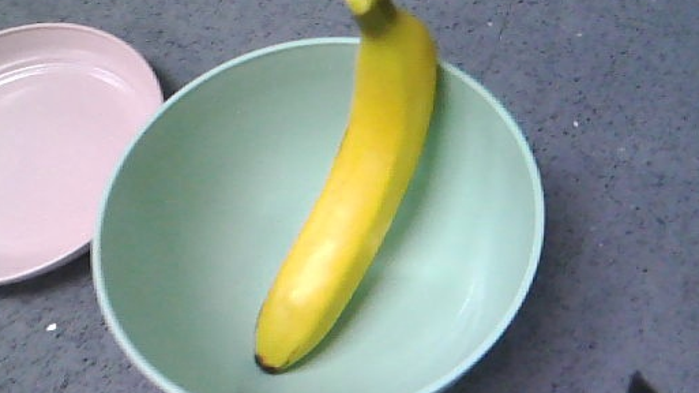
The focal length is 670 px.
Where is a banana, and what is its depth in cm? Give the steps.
Position in the image: (338, 240)
Edge pixels: (307, 354), (400, 10)
Span in the image = sqrt((400 - 307)**2 + (354 - 10)**2) = 356 px
Physical span ~ 16.4 cm
Depth = focal length * physical span / span in the image = 670 * 16.4 / 356 = 30.9 cm
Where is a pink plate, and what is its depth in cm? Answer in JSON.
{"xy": [51, 100], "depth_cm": 44.7}
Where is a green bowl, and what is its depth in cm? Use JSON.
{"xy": [211, 195], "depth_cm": 35.5}
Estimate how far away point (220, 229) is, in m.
0.360
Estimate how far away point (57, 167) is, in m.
0.425
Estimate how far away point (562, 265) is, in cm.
37.0
